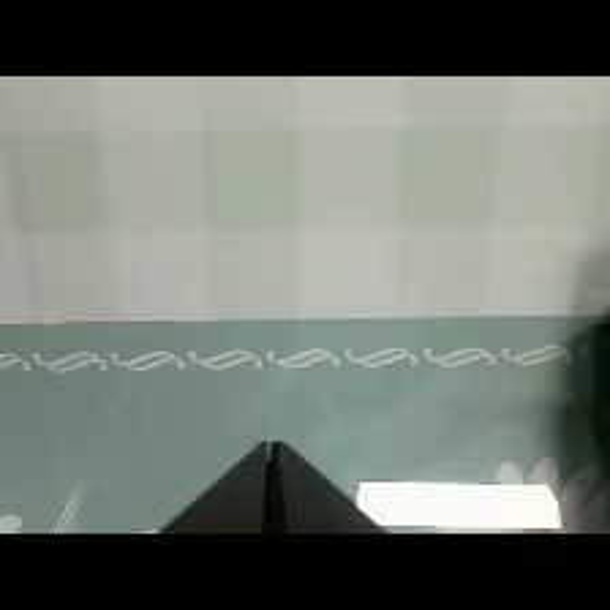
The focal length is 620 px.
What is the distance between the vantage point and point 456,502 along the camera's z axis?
1.097 feet

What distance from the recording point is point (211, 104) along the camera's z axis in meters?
0.26

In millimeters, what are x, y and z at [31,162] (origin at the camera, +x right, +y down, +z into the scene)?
(-99, -75, 266)

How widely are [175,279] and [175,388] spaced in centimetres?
5.5

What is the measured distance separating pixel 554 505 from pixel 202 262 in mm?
226

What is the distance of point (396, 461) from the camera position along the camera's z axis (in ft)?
1.07

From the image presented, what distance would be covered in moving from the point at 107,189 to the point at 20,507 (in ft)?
0.58

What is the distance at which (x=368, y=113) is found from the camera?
0.26 m

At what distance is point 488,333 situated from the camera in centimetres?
30.0

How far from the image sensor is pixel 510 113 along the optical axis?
10.35 inches

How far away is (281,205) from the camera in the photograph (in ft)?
0.90

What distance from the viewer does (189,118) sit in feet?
0.86

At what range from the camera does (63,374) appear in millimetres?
303

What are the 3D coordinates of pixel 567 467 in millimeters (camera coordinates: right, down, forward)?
(159, 67, 328)

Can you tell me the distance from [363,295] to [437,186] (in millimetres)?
58

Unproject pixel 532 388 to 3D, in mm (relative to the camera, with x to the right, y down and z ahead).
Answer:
(133, 25, 312)

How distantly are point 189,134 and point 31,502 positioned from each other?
206mm

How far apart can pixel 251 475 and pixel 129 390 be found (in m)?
0.15
